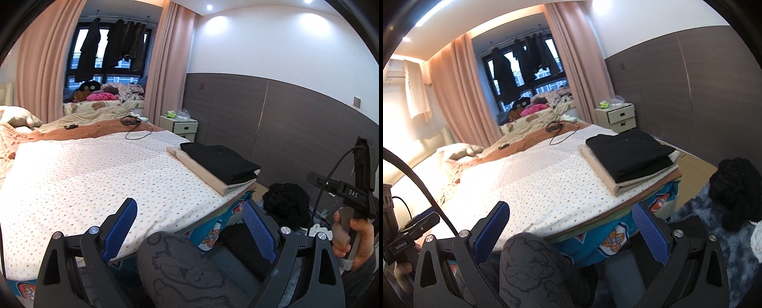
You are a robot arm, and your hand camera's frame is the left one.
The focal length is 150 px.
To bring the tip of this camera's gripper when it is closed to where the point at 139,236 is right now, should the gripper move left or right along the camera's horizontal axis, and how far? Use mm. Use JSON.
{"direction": "left", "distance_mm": 118}

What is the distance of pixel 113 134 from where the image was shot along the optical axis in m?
0.928

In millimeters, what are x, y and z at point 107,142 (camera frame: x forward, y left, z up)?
(800, 496, 112)

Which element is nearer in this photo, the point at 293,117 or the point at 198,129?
the point at 293,117

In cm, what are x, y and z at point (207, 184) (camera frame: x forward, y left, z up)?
(55.9, -7.6, -9.4)

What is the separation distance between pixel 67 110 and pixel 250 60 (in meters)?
2.146

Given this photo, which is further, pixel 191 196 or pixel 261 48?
pixel 261 48

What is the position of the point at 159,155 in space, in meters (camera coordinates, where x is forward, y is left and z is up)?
(0.733, 0.144, 0.027)

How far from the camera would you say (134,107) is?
1.789m

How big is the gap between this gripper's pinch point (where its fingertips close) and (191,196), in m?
0.362

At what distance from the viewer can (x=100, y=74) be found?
72.17 inches

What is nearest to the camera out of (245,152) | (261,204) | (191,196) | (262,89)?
(191,196)

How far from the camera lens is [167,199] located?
1.461 ft

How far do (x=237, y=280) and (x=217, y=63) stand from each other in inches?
80.42

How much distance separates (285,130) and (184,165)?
1.069 metres

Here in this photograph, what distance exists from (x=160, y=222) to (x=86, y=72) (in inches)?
87.03

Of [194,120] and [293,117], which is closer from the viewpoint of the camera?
[293,117]

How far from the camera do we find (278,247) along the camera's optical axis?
66mm

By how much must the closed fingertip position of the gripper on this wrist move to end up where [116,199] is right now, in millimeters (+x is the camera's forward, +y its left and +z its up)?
(265, 218, -83)

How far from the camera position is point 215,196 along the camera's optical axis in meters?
0.501

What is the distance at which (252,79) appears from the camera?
125.5 centimetres

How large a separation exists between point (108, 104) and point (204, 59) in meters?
1.410

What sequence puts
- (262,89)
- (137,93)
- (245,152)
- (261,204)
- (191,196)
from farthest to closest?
(137,93) → (245,152) → (262,89) → (261,204) → (191,196)

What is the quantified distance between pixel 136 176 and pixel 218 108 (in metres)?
1.446

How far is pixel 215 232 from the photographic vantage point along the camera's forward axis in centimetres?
51.6

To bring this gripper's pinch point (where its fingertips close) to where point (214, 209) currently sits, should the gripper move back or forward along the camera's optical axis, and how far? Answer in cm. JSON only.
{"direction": "forward", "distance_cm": 32.7}

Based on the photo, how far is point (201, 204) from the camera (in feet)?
1.487
